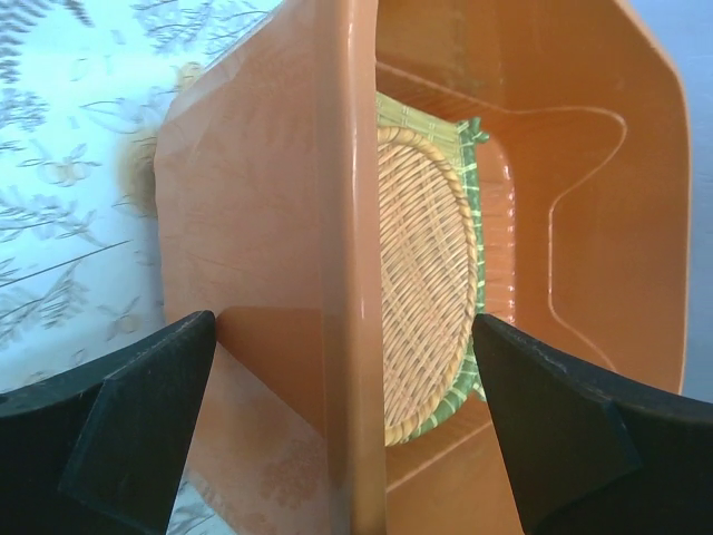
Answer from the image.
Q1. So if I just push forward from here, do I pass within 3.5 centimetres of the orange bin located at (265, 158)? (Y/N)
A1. N

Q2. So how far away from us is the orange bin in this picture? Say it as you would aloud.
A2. Twelve centimetres

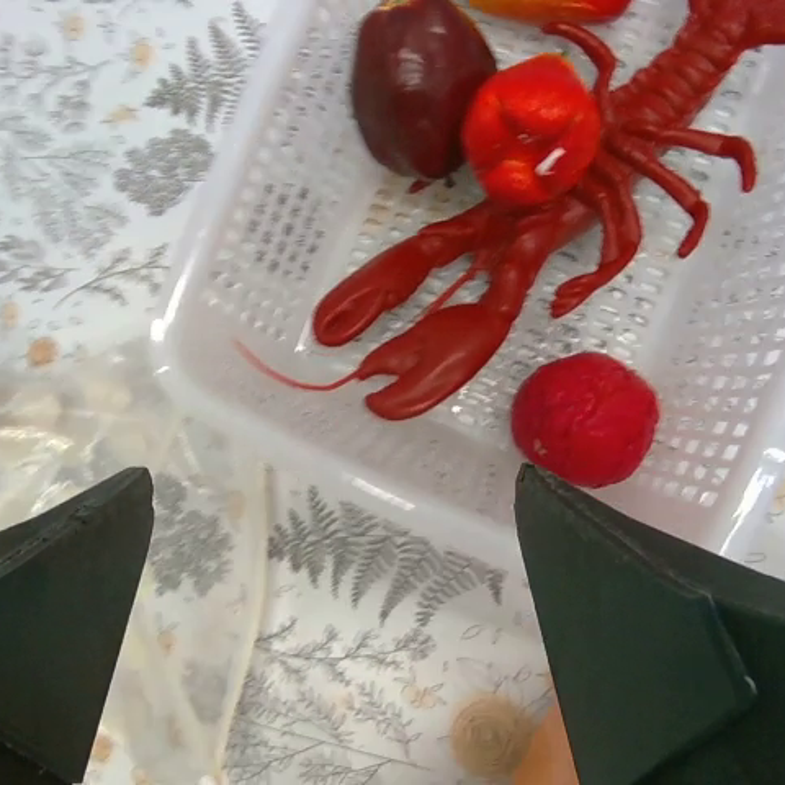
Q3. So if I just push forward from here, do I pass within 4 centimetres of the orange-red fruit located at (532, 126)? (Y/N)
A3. N

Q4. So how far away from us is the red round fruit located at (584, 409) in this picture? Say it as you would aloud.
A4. Twenty-eight centimetres

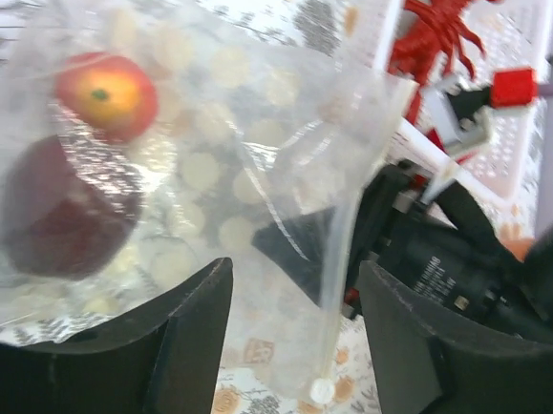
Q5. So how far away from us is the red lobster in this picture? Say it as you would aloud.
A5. Forty-three centimetres

